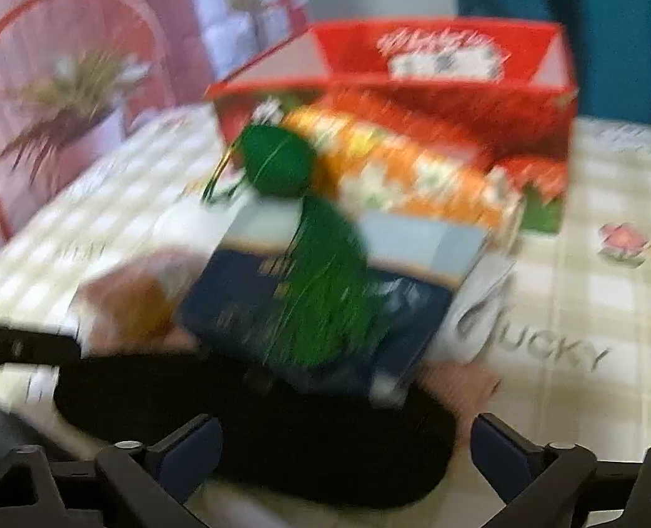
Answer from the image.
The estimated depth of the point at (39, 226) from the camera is 558 millimetres.
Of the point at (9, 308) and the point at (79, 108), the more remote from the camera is the point at (79, 108).
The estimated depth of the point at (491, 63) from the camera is 474 millimetres.
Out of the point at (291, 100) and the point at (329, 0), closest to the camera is the point at (291, 100).
